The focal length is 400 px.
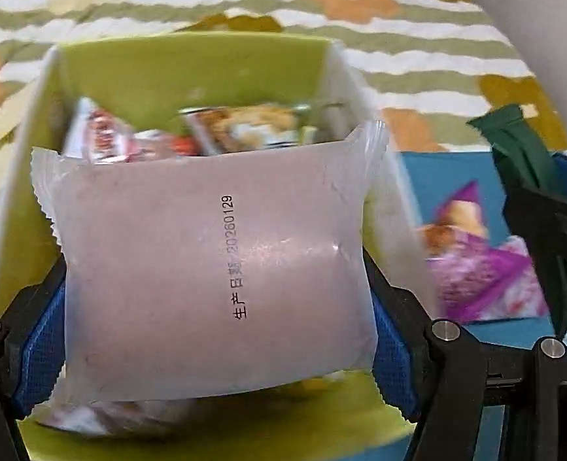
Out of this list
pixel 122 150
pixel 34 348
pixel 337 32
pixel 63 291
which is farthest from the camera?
pixel 337 32

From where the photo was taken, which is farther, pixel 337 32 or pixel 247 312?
pixel 337 32

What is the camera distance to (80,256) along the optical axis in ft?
0.315

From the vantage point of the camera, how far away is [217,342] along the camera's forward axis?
10.1 centimetres

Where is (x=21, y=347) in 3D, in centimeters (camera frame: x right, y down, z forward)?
(-5.2, 2.7, 6.9)

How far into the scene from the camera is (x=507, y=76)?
0.905 meters

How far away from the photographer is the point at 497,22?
1151 mm

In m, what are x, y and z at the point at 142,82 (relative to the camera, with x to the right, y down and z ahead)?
(-0.126, -0.132, 0.327)

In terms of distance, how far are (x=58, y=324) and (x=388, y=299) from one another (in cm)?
8.2

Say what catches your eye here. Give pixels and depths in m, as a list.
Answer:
- green box (191, 58): 0.326 m
- purple bag (473, 261): 0.317 m
- pillow-shaped snack pack (215, 278): 0.101 m

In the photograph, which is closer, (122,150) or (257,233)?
(257,233)

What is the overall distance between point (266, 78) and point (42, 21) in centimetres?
72.6

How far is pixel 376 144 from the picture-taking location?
0.116 metres

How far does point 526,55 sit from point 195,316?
4.525 ft

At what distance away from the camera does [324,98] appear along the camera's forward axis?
363mm

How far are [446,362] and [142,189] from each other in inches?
3.35

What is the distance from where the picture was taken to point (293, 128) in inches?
13.79

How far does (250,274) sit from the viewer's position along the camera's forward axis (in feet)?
0.336
